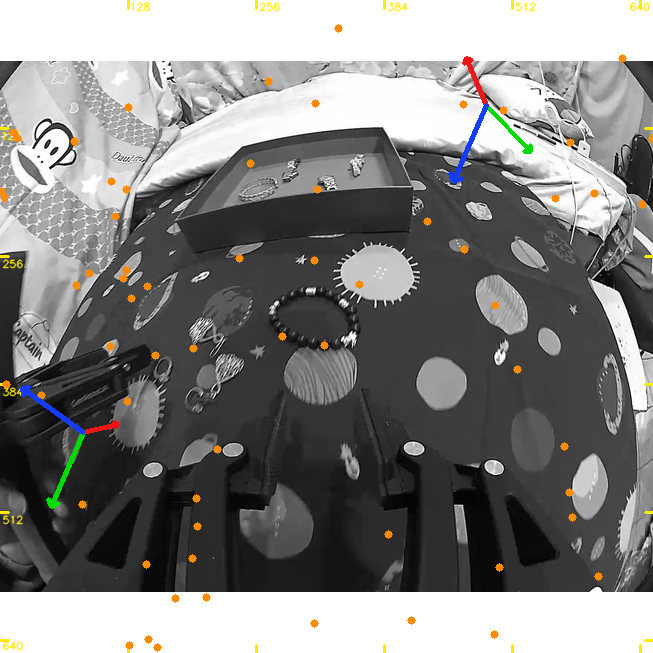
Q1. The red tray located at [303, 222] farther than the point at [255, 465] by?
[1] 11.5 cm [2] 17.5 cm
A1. [2] 17.5 cm

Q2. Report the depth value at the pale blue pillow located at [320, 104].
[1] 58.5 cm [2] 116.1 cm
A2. [1] 58.5 cm

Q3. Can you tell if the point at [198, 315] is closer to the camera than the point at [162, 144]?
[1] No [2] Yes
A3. [2] Yes

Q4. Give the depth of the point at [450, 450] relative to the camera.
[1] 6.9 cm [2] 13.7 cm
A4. [2] 13.7 cm

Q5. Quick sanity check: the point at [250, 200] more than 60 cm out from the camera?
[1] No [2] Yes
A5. [1] No

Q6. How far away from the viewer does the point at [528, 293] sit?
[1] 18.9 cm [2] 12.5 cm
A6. [1] 18.9 cm

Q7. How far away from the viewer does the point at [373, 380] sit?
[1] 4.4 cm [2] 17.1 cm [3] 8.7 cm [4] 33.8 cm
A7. [2] 17.1 cm

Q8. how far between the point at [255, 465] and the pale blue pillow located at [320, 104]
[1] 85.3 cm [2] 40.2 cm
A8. [1] 85.3 cm

